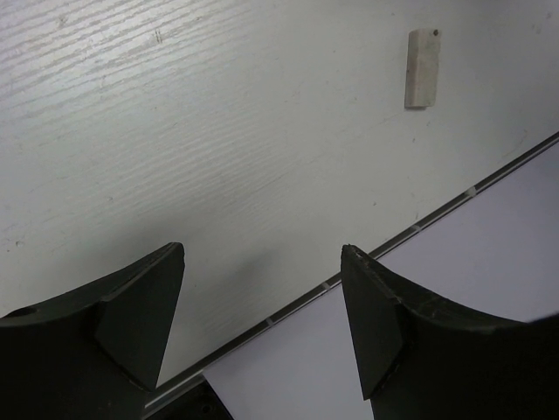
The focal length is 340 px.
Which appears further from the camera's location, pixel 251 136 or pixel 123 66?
pixel 251 136

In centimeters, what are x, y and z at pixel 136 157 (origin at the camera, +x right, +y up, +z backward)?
(-8.2, 3.3, -20.7)

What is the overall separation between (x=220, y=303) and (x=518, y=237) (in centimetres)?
30.2

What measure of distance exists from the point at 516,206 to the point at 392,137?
6.50 inches

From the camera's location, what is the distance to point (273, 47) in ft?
0.722

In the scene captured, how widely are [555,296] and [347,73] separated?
36.2cm

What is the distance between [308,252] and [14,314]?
20.7cm

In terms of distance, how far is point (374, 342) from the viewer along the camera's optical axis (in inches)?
3.92

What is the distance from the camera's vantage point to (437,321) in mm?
66

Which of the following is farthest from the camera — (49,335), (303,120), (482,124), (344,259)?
(482,124)

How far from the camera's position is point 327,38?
231 millimetres

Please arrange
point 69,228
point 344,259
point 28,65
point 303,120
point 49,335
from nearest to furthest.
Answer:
point 49,335 < point 344,259 < point 28,65 < point 69,228 < point 303,120

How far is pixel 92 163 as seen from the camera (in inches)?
7.83

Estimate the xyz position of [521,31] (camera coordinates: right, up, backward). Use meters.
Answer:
(0.210, 0.154, -0.288)

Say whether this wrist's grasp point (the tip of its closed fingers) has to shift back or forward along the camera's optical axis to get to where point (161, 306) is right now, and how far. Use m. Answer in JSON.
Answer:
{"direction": "back", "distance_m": 0.028}

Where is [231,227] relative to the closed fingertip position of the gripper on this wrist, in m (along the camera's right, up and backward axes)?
(-0.023, 0.007, -0.088)

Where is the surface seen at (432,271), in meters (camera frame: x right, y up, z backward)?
(0.145, -0.053, -0.309)

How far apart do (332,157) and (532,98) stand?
212mm

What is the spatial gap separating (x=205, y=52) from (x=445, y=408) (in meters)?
0.210

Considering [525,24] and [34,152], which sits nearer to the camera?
[34,152]

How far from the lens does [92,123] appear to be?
0.194 meters

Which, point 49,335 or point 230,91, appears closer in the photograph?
point 49,335

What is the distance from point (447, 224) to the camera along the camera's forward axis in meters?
0.303

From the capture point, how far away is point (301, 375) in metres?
0.283

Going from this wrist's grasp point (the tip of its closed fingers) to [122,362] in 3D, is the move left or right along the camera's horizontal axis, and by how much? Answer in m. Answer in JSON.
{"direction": "left", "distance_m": 0.035}

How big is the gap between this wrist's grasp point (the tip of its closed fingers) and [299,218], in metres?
0.108

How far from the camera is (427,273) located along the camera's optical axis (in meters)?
0.307
